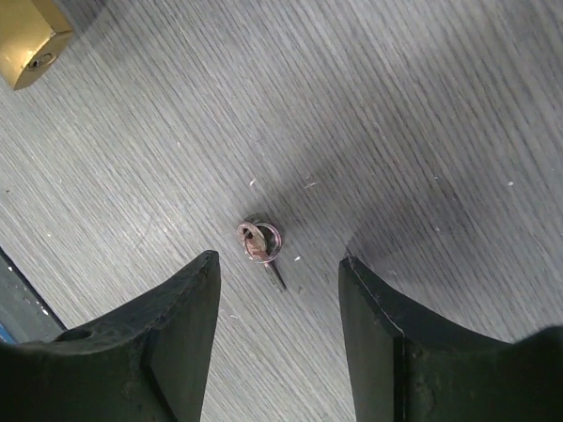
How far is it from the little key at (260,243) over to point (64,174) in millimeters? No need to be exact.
Roughly 103 mm in a straight line.
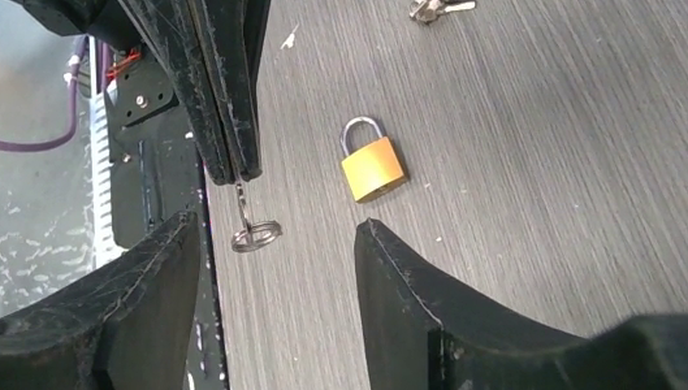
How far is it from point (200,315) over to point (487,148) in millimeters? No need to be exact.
Roughly 240 mm in a straight line.
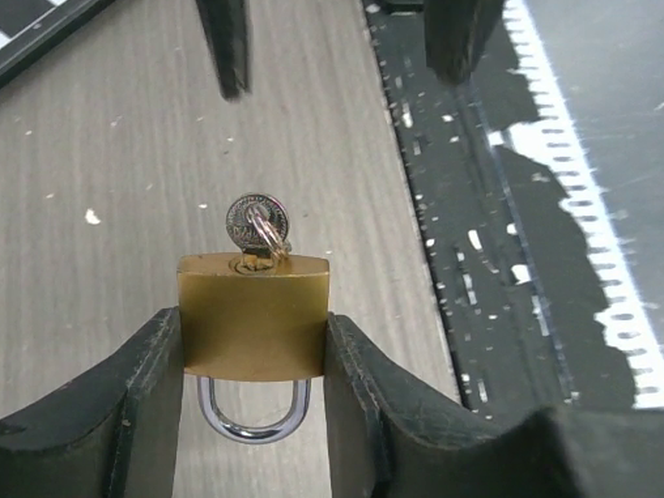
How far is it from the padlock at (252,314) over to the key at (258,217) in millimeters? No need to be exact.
Roughly 24 mm in a straight line.
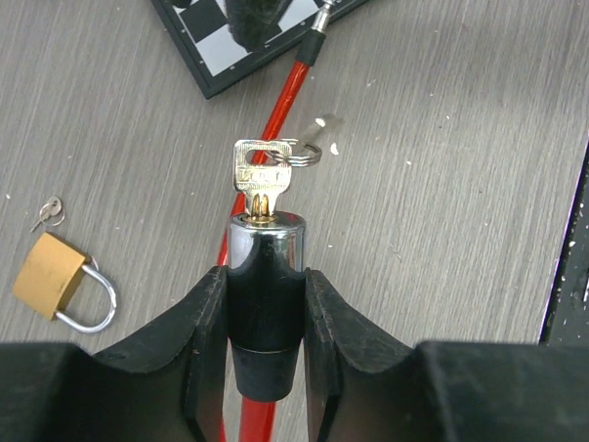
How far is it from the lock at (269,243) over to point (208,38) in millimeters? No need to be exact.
Roughly 309 mm in a straight line.
